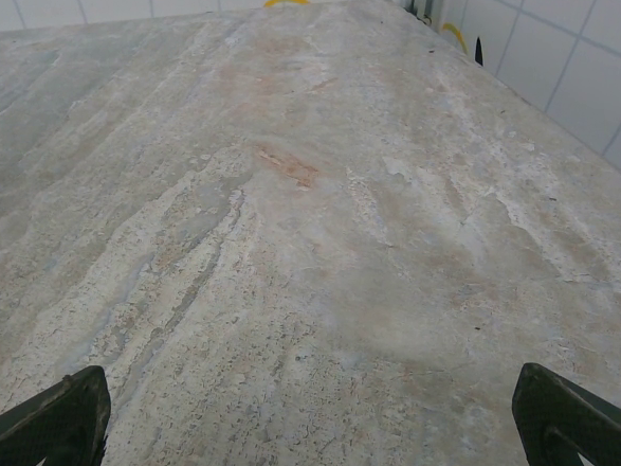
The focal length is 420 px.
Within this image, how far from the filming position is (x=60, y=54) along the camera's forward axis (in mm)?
363

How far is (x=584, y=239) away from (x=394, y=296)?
0.101 meters

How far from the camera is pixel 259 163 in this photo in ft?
0.790

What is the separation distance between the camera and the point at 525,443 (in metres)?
0.090

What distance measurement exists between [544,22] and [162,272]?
37.7cm

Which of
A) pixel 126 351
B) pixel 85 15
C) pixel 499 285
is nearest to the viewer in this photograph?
pixel 126 351

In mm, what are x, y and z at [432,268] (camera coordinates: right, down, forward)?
(54, 16, 184)

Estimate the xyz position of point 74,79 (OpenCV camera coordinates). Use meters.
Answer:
(-0.188, -0.122, 0.324)

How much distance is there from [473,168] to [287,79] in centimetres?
16.0

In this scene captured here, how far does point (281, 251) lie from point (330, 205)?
40 millimetres

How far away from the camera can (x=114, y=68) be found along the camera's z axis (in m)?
0.339

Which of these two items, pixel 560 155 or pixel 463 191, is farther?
pixel 560 155

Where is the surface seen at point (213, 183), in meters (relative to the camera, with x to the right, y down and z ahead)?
(-0.053, -0.027, 0.226)

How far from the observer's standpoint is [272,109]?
0.286 metres

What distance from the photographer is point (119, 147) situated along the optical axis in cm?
25.3

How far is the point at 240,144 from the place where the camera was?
0.255m

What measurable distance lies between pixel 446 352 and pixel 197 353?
0.306ft

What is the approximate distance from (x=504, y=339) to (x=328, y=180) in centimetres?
11.8

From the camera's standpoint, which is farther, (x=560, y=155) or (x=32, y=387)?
(x=560, y=155)

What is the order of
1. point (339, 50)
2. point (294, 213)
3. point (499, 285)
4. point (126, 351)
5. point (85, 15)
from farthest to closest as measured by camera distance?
point (85, 15) → point (339, 50) → point (294, 213) → point (499, 285) → point (126, 351)

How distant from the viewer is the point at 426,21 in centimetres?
49.8

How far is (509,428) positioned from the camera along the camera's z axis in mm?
135

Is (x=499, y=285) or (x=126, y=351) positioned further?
(x=499, y=285)
